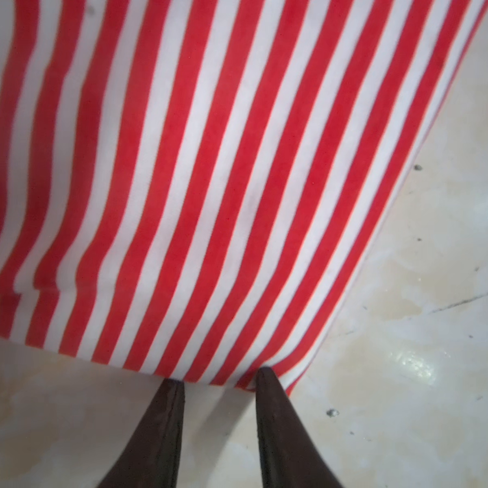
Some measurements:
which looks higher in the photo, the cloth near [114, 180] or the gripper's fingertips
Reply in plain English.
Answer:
The cloth near [114, 180] is higher in the photo.
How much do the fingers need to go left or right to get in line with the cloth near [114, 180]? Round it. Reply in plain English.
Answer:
It's 1 inch to the left.
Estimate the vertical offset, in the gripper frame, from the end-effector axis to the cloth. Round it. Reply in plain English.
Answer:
Approximately 3 inches up.
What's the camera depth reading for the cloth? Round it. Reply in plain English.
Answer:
About 3 inches from the camera.
